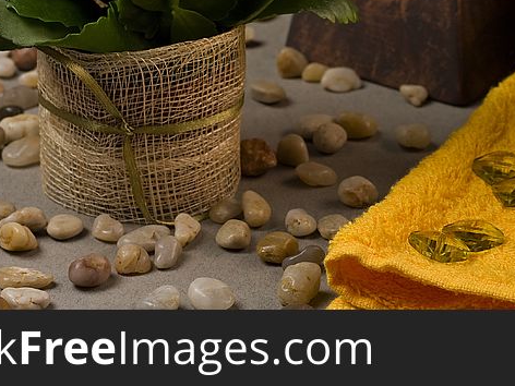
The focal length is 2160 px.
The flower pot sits 716 millimeters from the camera.
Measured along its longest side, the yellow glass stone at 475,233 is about 20 millimeters.
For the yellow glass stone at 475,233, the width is 11 millimeters.
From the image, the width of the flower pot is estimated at 69 millimeters.
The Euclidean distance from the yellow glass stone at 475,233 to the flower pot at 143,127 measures 115 millimeters.
